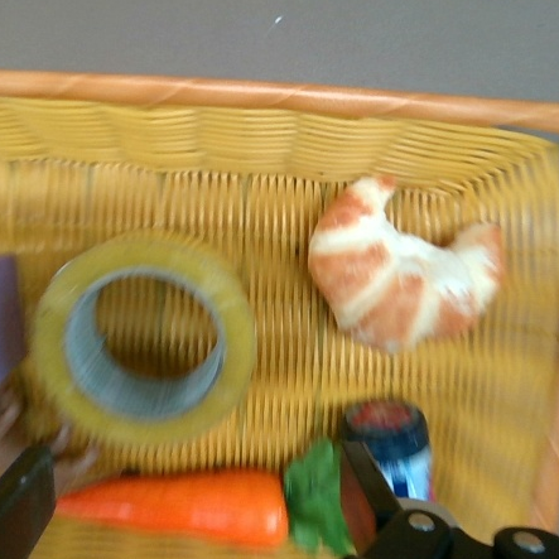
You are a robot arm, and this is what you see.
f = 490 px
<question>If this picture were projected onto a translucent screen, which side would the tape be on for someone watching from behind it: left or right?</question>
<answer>Right.</answer>
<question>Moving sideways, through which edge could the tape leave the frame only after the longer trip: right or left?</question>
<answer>Right.</answer>
